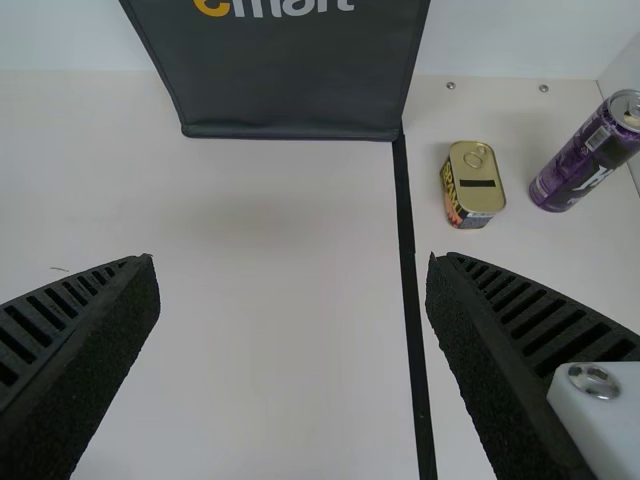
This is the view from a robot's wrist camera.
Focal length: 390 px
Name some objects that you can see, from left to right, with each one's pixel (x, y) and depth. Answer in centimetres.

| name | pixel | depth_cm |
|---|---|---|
| dark gray emart bag | [283, 69] | 44.7 |
| rectangular gold tin can | [471, 181] | 46.6 |
| purple beverage can | [610, 137] | 37.1 |

